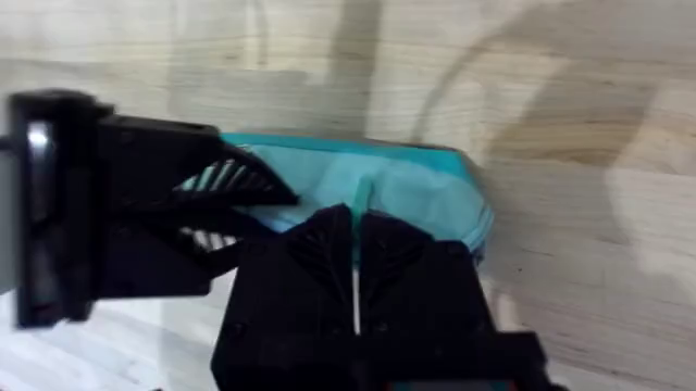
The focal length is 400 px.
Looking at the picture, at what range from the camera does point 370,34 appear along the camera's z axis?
0.271 m

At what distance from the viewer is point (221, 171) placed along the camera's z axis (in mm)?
211

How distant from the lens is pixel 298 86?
0.302 meters

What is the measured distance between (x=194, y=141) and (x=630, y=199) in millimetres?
243

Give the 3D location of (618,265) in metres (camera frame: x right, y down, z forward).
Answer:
(0.163, 0.047, 0.243)

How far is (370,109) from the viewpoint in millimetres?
284

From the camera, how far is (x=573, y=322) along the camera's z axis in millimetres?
261

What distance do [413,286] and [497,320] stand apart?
0.172 m

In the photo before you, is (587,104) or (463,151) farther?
(463,151)

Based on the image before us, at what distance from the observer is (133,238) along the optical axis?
18.5 centimetres

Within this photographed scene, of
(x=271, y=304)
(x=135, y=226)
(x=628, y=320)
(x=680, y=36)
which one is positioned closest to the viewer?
(x=271, y=304)

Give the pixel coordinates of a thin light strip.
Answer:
(357,255)

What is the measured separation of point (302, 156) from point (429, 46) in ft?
0.359

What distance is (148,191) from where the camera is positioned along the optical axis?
0.600 ft

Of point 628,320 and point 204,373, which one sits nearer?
point 628,320

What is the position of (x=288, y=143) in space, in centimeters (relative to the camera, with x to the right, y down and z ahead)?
(-4.5, -3.2, 27.9)

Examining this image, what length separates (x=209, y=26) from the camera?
322 mm

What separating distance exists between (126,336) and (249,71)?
1.154ft
